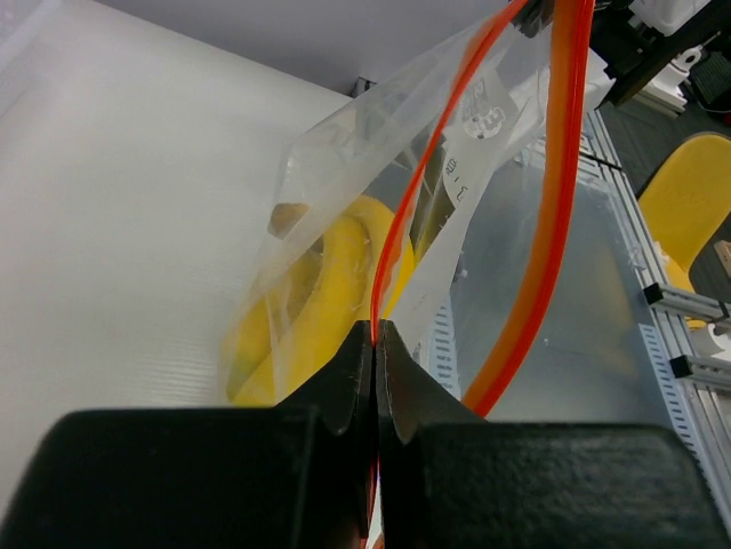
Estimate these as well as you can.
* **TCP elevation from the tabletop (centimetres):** 27.3
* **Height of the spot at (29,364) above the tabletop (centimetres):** 0.0
